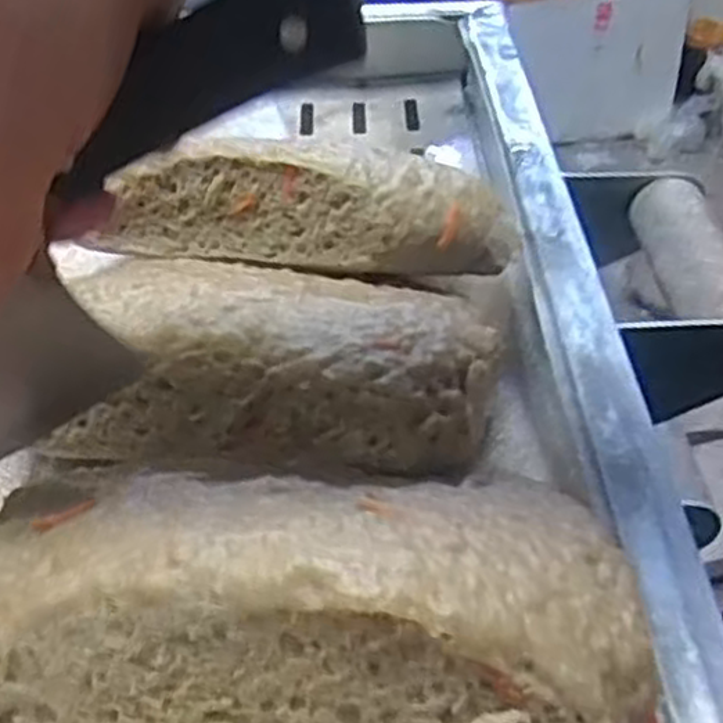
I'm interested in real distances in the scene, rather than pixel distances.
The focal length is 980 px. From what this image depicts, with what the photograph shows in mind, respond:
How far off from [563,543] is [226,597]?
3.48 inches

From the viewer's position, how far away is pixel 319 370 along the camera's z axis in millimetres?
298

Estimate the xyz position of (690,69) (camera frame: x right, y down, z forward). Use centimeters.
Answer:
(85.4, -77.1, 261.7)

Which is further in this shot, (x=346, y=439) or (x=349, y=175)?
(x=349, y=175)

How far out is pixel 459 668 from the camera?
221mm

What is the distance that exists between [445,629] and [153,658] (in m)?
0.065

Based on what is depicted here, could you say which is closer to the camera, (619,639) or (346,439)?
(619,639)

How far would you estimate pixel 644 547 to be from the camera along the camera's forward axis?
0.298m

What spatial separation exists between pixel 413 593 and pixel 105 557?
0.239ft

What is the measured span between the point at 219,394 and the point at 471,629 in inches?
4.65

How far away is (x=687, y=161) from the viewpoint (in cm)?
263.6

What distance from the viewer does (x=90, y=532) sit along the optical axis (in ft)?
0.798

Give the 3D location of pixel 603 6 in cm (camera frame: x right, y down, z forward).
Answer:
(59.6, -89.1, 245.7)

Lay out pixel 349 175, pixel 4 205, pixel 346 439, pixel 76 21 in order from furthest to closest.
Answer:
pixel 349 175 → pixel 346 439 → pixel 4 205 → pixel 76 21

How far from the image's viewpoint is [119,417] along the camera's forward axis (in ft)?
1.027

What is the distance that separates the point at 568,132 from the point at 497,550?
2.602 m

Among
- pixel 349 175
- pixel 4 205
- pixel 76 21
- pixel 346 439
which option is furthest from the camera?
pixel 349 175

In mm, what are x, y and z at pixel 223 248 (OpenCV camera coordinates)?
(-54, -44, 376)

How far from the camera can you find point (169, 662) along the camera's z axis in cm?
22.1

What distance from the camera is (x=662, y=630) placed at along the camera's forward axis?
0.905 ft

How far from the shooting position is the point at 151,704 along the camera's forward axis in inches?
8.72

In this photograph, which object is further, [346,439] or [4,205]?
[346,439]

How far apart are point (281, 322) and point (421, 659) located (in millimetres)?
127
